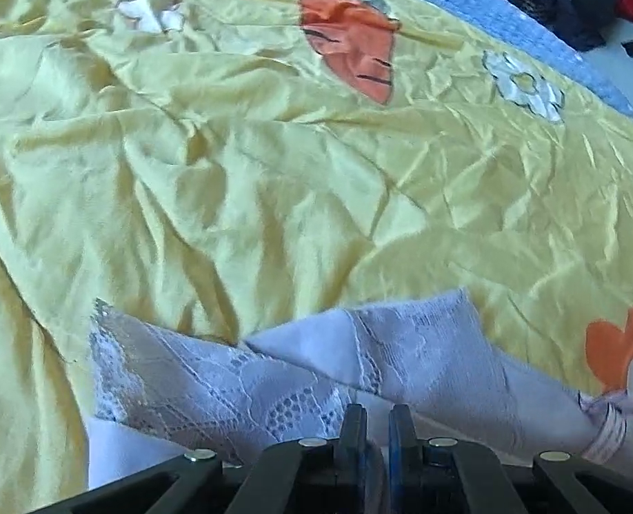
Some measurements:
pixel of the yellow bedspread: (245,167)
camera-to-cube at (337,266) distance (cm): not visible
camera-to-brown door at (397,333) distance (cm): not found
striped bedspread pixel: striped bedspread not found
